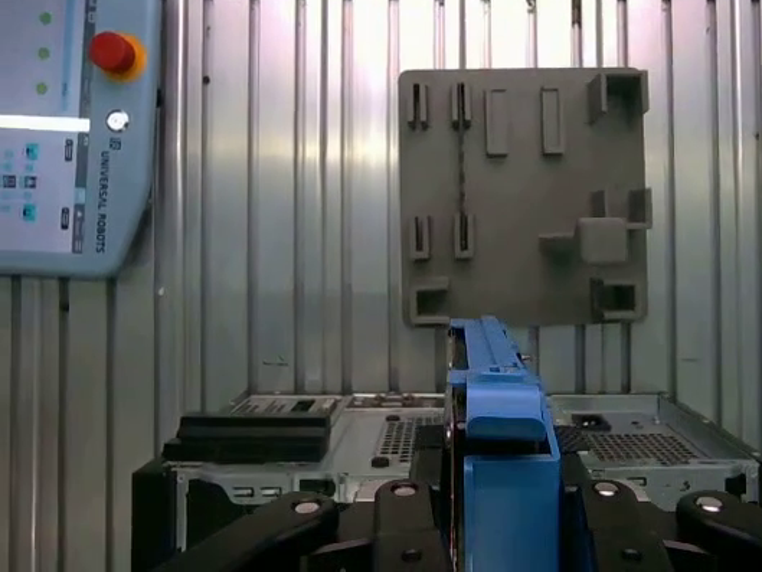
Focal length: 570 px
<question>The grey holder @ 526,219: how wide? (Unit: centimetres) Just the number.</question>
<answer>20.2</answer>
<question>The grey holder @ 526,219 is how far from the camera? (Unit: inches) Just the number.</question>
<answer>19.0</answer>
